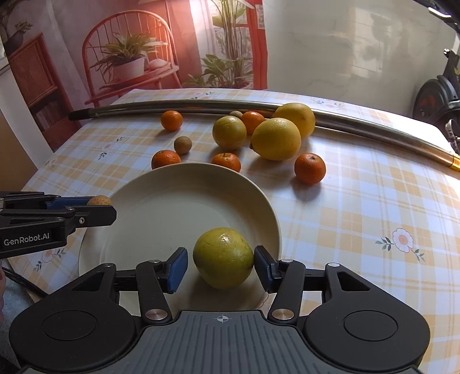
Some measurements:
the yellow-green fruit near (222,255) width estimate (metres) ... 0.037
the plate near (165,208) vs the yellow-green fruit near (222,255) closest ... yellow-green fruit
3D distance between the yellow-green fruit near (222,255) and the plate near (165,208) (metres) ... 0.127
